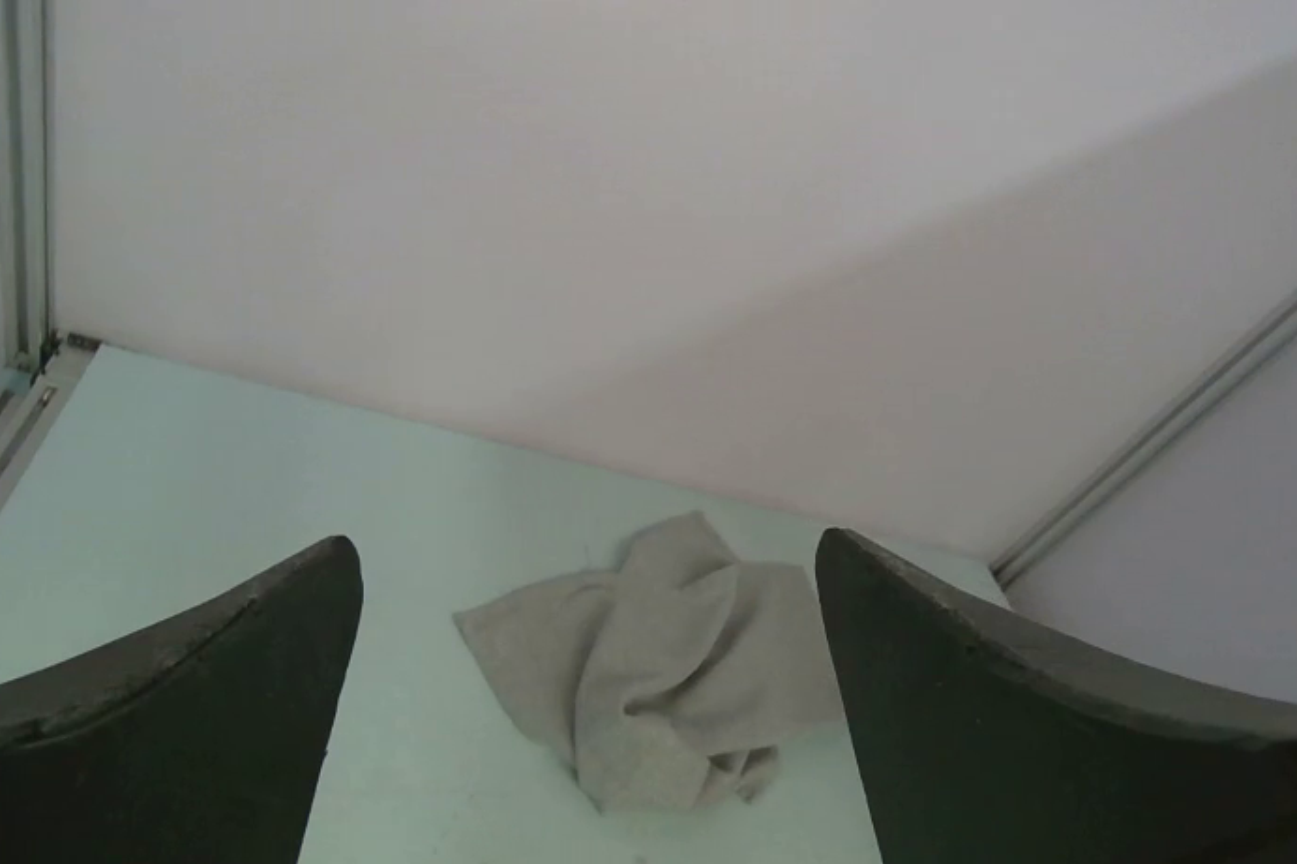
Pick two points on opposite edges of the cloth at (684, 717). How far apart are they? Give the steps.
Real span ≈ 23.1 cm
Edge pixels: (618, 570), (720, 798)
Span in the image = √((720 − 618)² + (798 − 570)²) = 250 px
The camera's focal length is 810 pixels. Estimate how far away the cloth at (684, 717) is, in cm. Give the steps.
Distance from the camera = focal length × real span / span in the image = 810 × 23.1 / 250 = 74.8 cm
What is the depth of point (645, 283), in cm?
76.9
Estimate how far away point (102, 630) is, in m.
0.564
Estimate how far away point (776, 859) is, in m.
0.648
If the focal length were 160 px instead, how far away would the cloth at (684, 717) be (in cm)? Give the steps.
Distance from the camera = focal length × real span / span in the image = 160 × 23.1 / 250 = 14.8 cm
